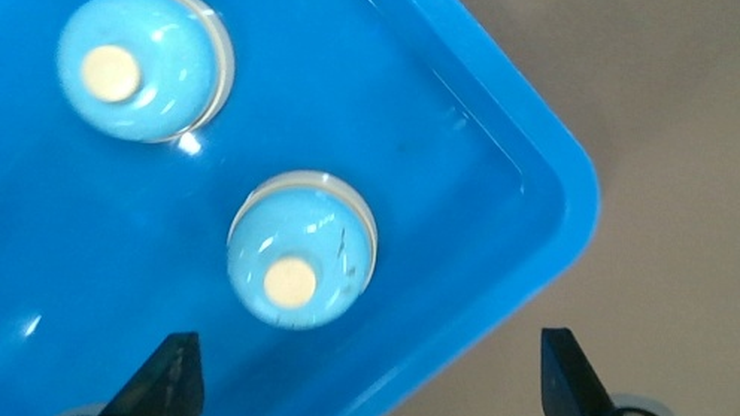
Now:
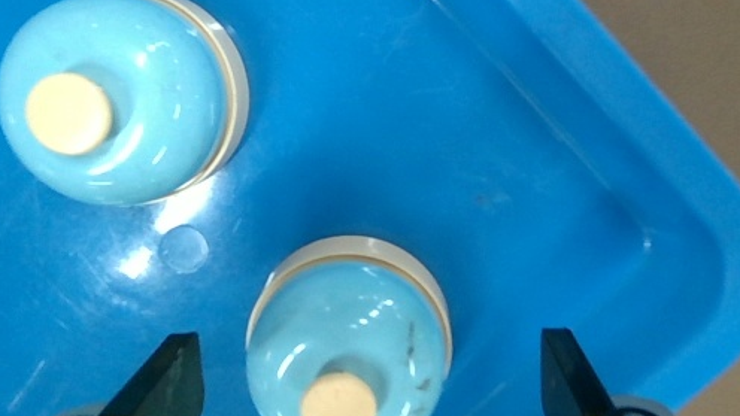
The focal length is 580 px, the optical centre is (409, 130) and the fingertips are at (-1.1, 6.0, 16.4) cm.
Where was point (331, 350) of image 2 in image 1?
[287, 245]
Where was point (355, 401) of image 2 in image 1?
[302, 278]
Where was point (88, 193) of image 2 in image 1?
[118, 130]
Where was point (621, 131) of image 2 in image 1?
[493, 101]
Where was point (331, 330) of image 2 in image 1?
[288, 232]
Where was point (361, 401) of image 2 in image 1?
[306, 278]
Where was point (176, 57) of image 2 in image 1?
[183, 36]
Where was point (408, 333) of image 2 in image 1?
[340, 236]
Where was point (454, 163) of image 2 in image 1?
[382, 122]
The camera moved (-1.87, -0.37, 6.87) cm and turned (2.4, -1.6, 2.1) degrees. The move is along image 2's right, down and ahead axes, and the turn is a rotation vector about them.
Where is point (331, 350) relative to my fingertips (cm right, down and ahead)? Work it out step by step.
Match in image 1: (287, 245)
Lens distortion: small
Corrected for the turn = (287, 245) rotated by (-2.4, 1.6, -2.1) degrees = (308, 274)
Disparity in y = 274 - 350 = -76 px
Pixels from centre = 274 - 130 = 144 px
Depth = (focal length · move down - pixels from centre · move ahead) / disparity = (580 · (-0.37) - 144 · 6.87) / (-76) = (-214.6 - 989.28) / (-76) = -1203.88 / (-76) = 15.8 cm
Right of the camera = (x - centre x) · depth / focal length = (331 - 409) · 15.8 / 580 = -2.1 cm
Down from the camera = (y - centre y) · depth / focal length = (350 - 130) · 15.8 / 580 = 6.0 cm
Offset = (right, down, depth) - fingertips = (-2.1, 6.0, 15.8) - (-1.1, 6.0, 16.4) = (-1.0, 0.0, -0.6) cm
Is that point where the fingertips would close? yes
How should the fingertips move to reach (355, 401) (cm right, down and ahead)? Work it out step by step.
Match in image 1: (302, 278)
Lens distortion: small
Corrected for the turn = (302, 278) rotated by (-2.4, 1.6, -2.1) degrees = (323, 307)
Disparity in y = 307 - 401 = -94 px
Pixels from centre = 307 - 130 = 177 px
Depth = (focal length · move down - pixels from centre · move ahead) / disparity = (580 · (-0.37) - 177 · 6.87) / (-94) = (-214.6 - 1215.99) / (-94) = -1430.59 / (-94) = 15.2 cm
Right of the camera = (x - centre x) · depth / focal length = (355 - 409) · 15.2 / 580 = -1.4 cm
Down from the camera = (y - centre y) · depth / focal length = (401 - 130) · 15.2 / 580 = 7.1 cm
Offset = (right, down, depth) - fingertips = (-1.4, 7.1, 15.2) - (-1.1, 6.0, 16.4) = (-0.3, 1.1, -1.2) cm
Is that point where the fingertips would close? maybe
